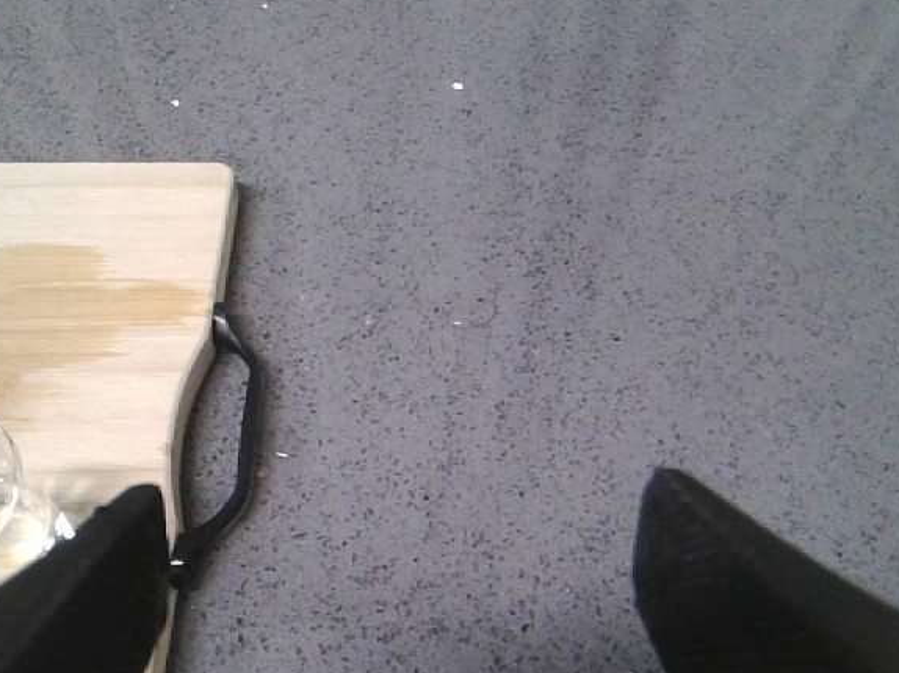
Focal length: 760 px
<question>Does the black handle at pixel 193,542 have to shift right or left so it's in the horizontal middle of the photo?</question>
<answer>right</answer>
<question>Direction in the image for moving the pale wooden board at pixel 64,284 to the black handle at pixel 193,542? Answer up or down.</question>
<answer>down</answer>
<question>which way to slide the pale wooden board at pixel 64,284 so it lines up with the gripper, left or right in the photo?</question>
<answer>right</answer>
